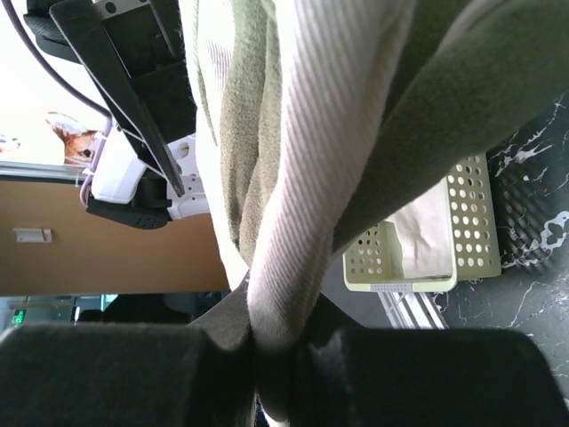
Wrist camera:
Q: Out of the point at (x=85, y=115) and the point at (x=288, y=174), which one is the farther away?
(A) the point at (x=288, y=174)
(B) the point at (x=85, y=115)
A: B
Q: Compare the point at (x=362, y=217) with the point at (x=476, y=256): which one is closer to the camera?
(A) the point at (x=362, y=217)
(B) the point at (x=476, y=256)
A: A
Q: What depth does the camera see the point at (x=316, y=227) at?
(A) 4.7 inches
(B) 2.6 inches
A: B
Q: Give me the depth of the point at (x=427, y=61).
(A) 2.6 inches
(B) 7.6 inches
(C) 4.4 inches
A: A
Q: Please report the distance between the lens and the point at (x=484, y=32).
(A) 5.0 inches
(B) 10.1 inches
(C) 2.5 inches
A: C
